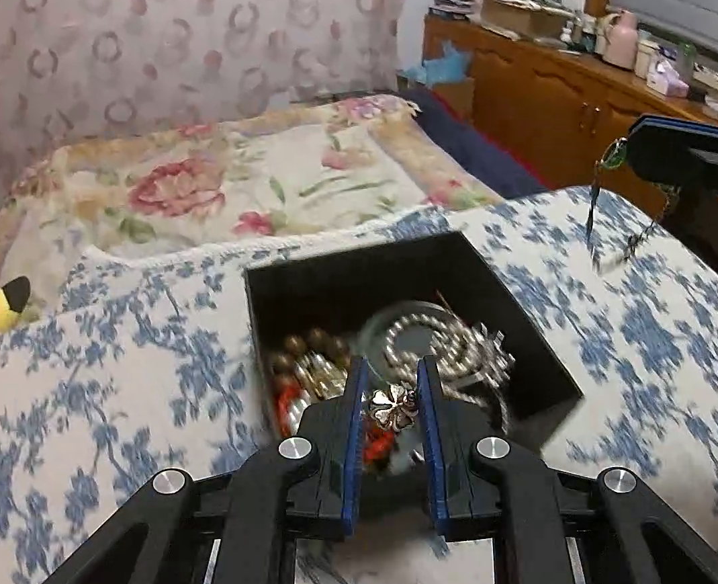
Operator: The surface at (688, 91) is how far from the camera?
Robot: About 1.006 meters from the camera.
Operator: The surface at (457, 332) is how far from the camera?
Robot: About 0.224 meters from the camera.
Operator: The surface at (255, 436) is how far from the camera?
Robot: About 0.206 meters from the camera.
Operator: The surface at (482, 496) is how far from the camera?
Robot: About 0.071 meters from the camera.
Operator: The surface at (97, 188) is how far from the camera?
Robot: About 0.917 meters from the camera.
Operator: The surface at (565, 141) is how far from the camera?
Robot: About 1.360 meters from the camera.
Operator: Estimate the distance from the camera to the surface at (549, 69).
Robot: About 1.300 meters from the camera.
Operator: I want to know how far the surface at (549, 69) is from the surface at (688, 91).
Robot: Around 0.566 meters.
